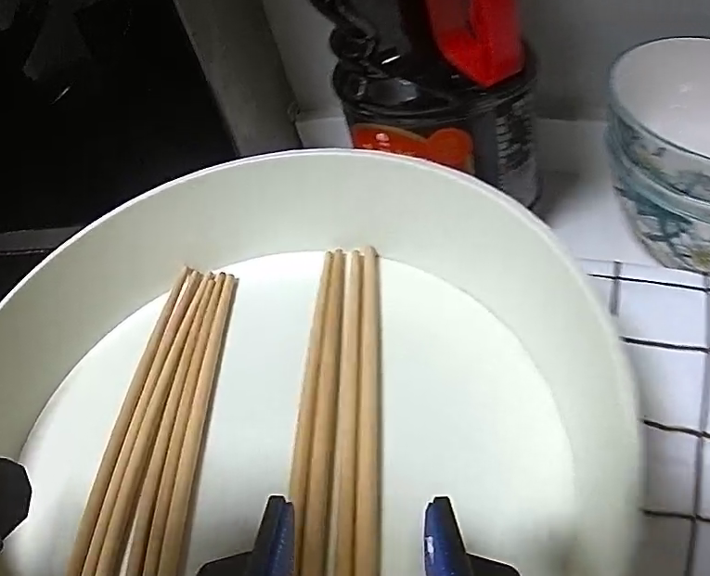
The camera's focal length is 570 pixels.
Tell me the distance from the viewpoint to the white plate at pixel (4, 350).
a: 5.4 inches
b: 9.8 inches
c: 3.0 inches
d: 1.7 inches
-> b
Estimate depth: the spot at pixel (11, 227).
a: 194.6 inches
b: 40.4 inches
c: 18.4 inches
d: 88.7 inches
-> c
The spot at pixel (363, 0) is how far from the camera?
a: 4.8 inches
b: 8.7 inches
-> b
